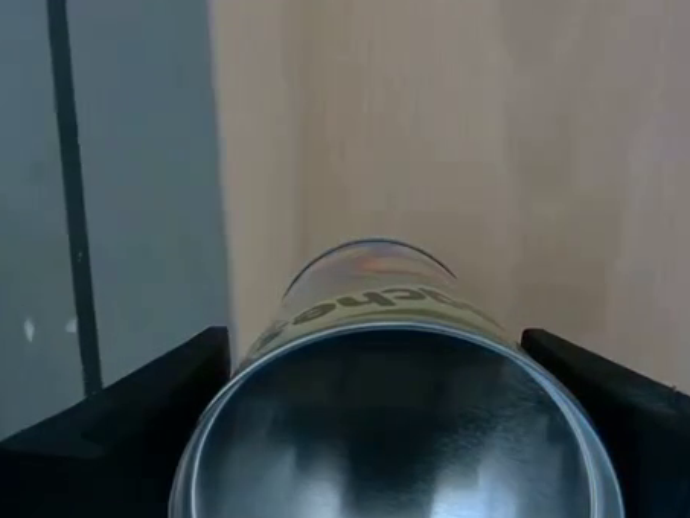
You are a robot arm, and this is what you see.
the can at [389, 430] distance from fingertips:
3 cm
